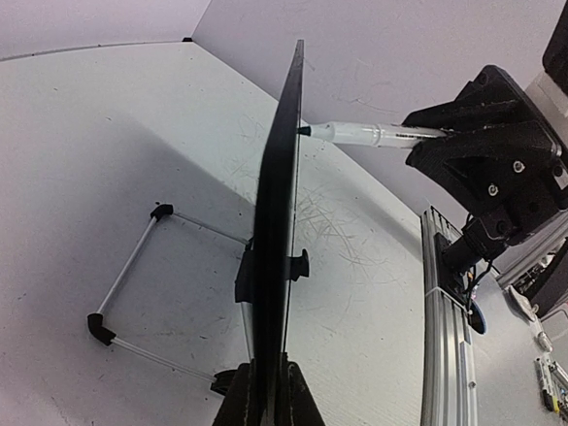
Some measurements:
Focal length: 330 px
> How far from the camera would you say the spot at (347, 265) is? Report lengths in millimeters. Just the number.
441
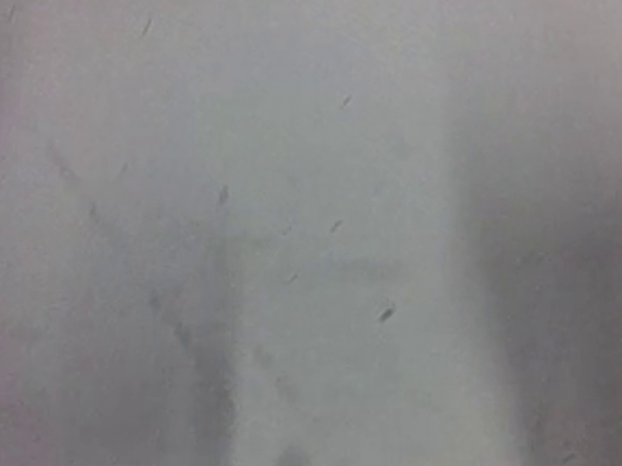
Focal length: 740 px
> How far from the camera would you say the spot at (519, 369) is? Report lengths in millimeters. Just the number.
241
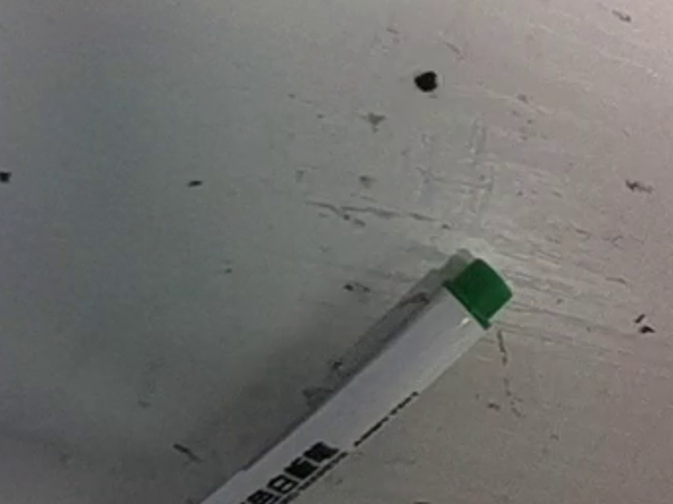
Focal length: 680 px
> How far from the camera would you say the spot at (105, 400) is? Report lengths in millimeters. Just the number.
120
